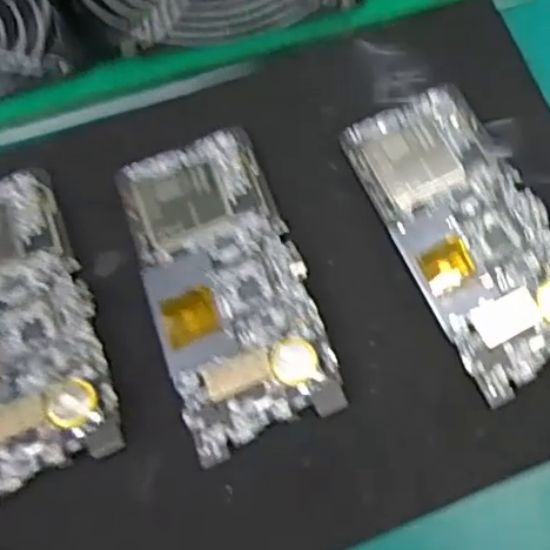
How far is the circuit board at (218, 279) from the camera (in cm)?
34.8
